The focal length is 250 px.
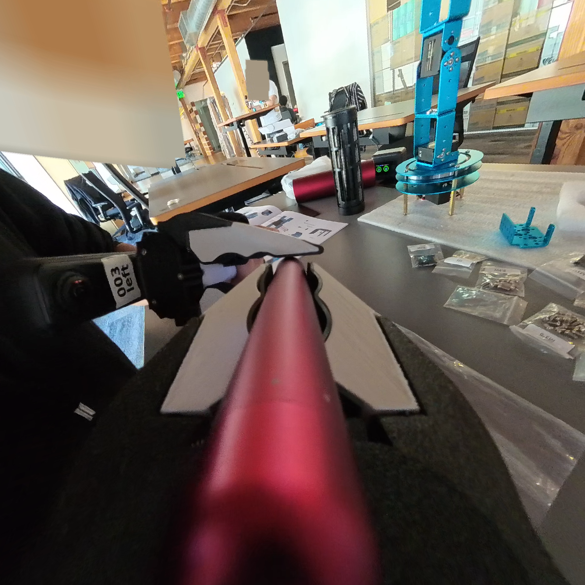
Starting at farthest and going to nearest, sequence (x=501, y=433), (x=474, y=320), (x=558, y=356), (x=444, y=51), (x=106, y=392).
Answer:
(x=444, y=51) → (x=474, y=320) → (x=106, y=392) → (x=558, y=356) → (x=501, y=433)

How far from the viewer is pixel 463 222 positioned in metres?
0.369

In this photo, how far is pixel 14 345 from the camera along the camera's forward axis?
0.164 metres

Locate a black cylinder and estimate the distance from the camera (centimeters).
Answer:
[346, 161], 45.7 centimeters

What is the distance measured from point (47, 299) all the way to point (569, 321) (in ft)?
1.256

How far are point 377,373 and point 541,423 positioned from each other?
0.586 ft

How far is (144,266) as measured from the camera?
207 mm

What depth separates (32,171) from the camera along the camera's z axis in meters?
3.442

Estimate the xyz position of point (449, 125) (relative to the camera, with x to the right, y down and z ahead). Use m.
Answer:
(0.219, -0.233, 0.342)

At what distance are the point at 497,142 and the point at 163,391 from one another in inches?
166.56

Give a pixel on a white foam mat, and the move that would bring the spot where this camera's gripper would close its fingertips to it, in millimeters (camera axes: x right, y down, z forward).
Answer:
[512, 193], offset (357, -145, 245)

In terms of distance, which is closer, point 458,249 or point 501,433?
point 501,433

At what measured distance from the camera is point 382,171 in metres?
0.620

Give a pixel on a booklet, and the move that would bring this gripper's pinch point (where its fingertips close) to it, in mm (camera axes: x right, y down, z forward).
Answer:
(297, 226), offset (12, -128, 381)

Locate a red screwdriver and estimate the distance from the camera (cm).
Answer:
(285, 364), 6.0 cm

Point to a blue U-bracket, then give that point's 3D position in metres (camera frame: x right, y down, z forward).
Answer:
(525, 232), at (0.296, -0.075, 0.311)

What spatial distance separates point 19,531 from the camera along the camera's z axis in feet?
0.487

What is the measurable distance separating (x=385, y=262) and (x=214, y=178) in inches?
53.19

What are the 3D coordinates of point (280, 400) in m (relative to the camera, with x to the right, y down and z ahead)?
(-0.003, 0.022, 0.051)

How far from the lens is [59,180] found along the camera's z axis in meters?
3.607

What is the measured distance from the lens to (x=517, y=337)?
0.698 ft

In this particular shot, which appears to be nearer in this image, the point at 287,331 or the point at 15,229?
the point at 287,331

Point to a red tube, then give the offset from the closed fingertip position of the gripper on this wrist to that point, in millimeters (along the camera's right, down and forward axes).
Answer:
(316,186), offset (61, -248, 461)
